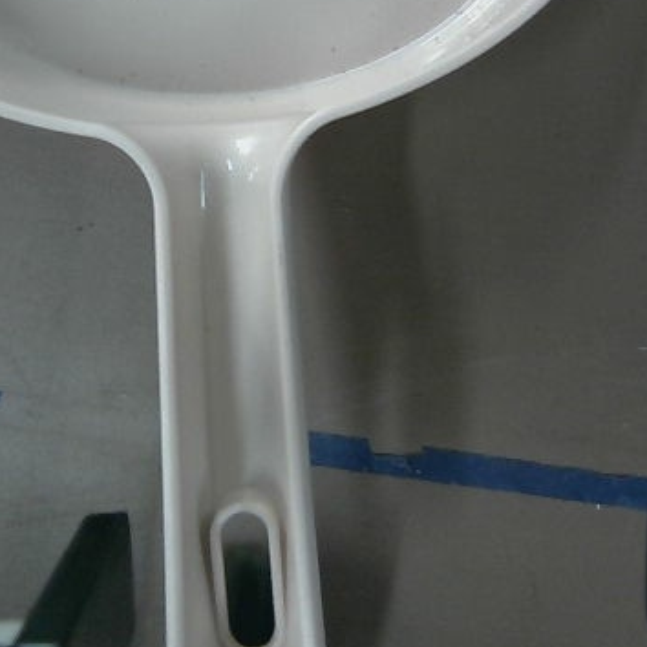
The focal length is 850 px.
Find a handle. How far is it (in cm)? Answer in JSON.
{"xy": [236, 496], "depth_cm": 17.8}
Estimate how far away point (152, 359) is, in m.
0.25
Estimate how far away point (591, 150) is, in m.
0.25
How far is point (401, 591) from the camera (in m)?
0.25
